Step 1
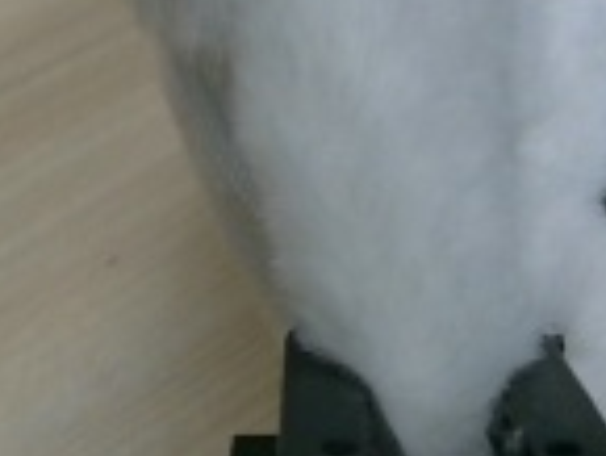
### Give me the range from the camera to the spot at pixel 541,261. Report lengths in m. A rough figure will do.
0.13

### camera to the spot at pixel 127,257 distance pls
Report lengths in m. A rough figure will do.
0.15

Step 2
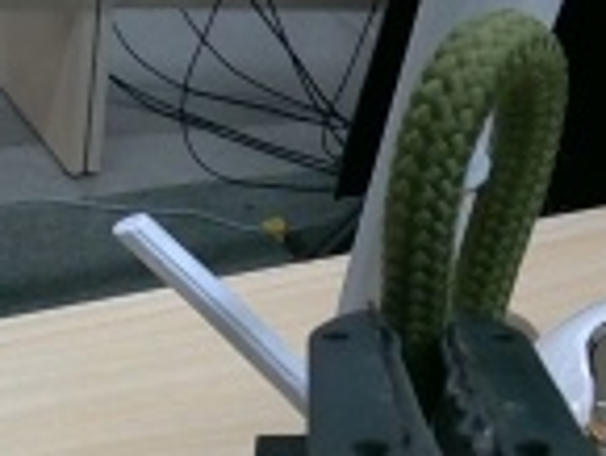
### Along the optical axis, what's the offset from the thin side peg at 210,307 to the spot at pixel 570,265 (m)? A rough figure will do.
0.38

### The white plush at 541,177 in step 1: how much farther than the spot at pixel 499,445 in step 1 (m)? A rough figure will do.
0.04

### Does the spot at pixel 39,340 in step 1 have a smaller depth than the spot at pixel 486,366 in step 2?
no

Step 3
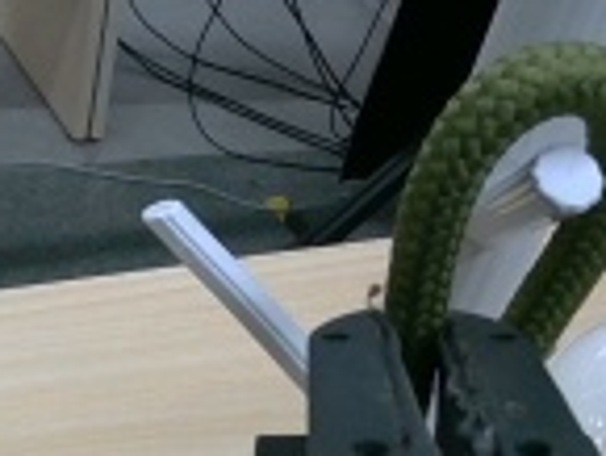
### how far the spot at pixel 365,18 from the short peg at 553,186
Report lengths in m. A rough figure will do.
2.00

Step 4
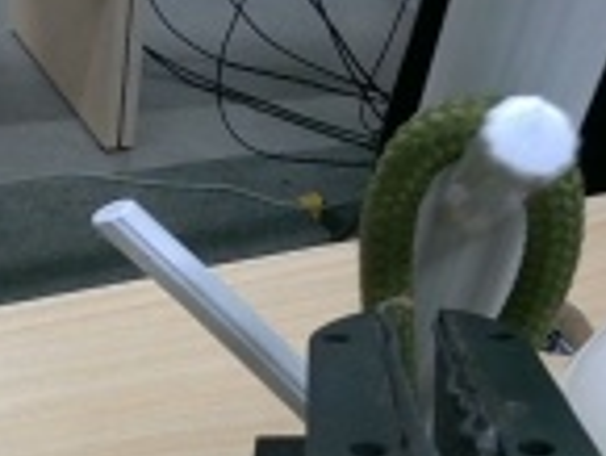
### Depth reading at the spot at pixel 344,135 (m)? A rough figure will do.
1.87

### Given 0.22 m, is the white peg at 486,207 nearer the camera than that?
yes

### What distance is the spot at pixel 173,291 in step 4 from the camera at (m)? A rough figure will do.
0.15

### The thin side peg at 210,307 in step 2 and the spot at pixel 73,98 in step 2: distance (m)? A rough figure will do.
1.51

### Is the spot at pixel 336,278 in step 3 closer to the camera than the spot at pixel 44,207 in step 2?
yes

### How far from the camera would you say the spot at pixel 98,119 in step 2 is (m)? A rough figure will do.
1.64

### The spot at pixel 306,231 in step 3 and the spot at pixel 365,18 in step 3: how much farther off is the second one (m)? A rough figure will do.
0.44

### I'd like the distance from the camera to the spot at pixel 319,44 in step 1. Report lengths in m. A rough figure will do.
0.10

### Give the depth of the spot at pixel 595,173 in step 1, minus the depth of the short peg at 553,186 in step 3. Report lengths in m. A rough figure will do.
0.03

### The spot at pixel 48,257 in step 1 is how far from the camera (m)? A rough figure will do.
0.15

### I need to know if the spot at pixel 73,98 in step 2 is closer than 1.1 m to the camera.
no

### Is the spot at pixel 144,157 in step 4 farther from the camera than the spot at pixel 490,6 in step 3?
yes

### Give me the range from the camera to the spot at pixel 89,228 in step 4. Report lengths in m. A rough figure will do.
1.46

